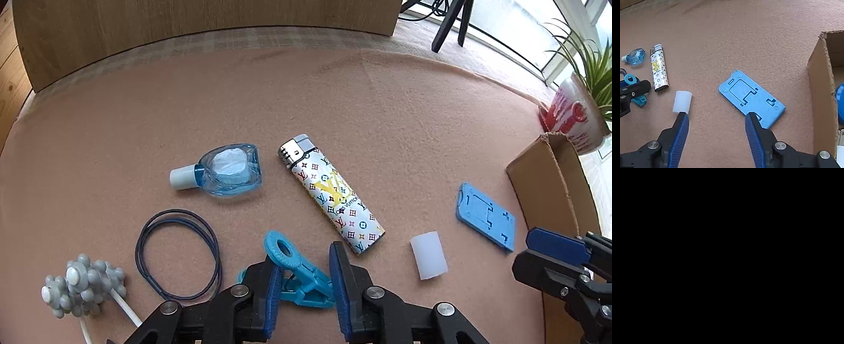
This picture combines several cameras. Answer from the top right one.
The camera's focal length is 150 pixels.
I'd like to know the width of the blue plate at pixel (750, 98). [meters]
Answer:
0.04 m
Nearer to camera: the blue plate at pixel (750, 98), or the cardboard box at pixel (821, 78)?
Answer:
the cardboard box
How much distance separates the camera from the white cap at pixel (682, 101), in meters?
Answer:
0.18 m
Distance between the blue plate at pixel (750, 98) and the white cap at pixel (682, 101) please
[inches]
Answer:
3 in
